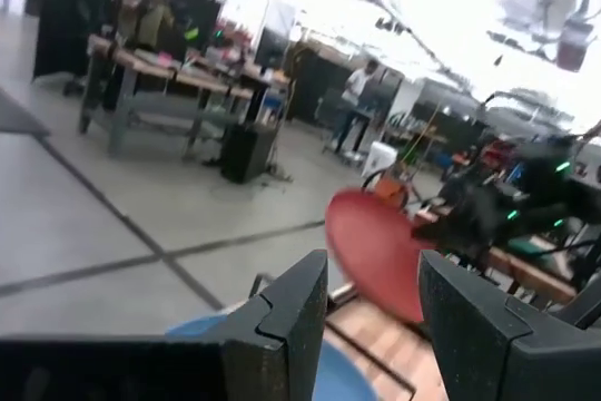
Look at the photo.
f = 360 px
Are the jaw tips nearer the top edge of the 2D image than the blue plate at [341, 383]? yes
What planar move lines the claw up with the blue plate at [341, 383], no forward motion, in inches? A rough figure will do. left: 1 / down: 8
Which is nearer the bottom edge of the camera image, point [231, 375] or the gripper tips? point [231, 375]
